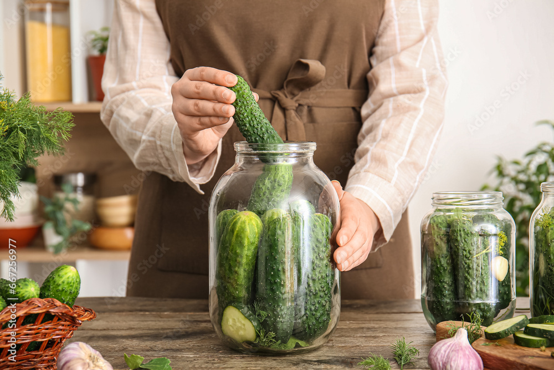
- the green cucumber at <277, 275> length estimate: 143mm
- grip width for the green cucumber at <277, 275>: 41mm
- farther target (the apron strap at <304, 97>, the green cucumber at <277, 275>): the apron strap
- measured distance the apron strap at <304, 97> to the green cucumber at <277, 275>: 495mm
